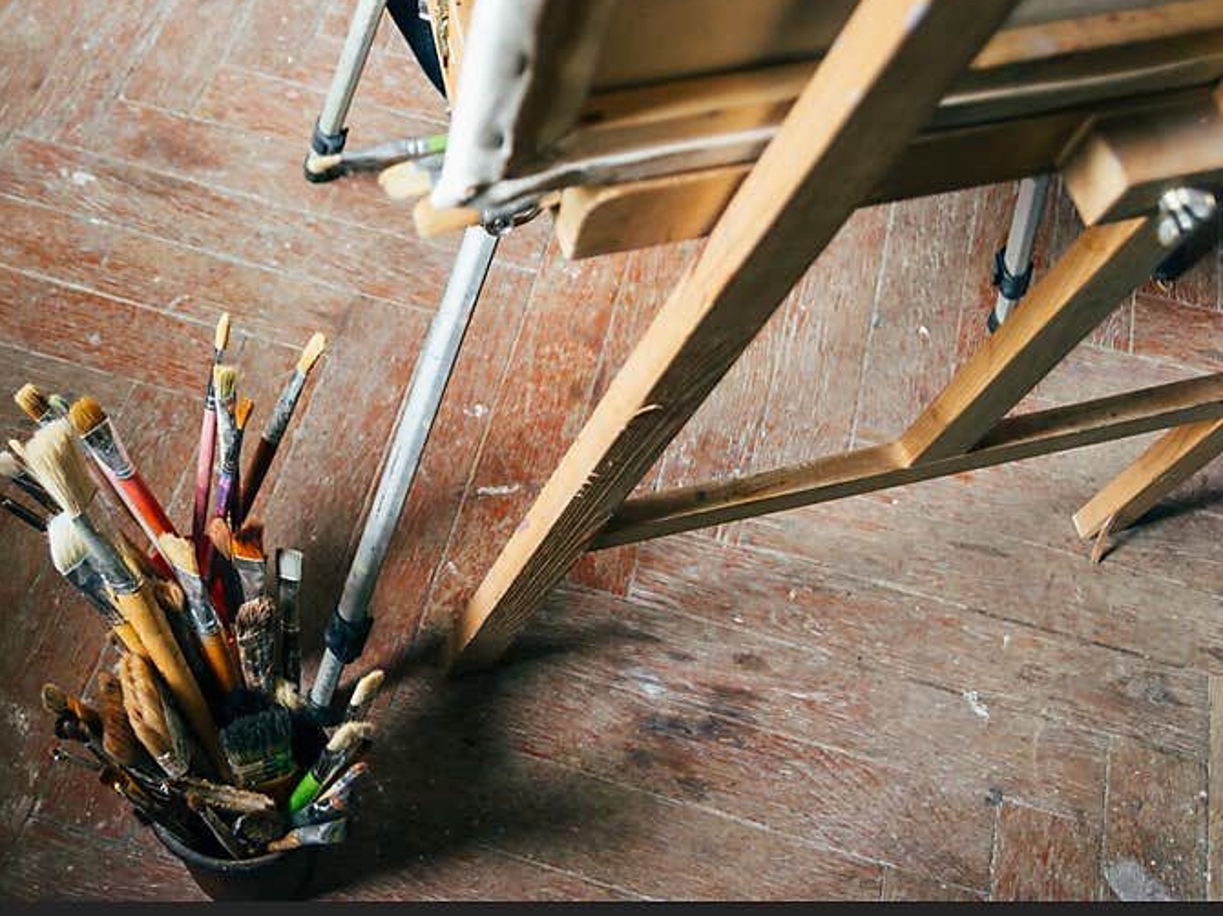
Q: Guess how far the metal easel leg at (404, 460) is from the lens.
A: 1164 millimetres.
Q: Guess how far the wooden brush handle at (172, 668) is from the lens.
A: 1113 millimetres.
Q: Guess how far the easel leg at (358, 50) is from the lens.
A: 1443 millimetres.
Q: Edge to edge, how wide is the wooden brush handle at (172, 668)?
A: 16 millimetres.
Q: What would you say the width of the metal easel leg at (404, 460) is?
A: 19 millimetres.
Q: how far between the easel leg at (358, 50) and the metal easel leg at (404, 460)
A: 412 millimetres.
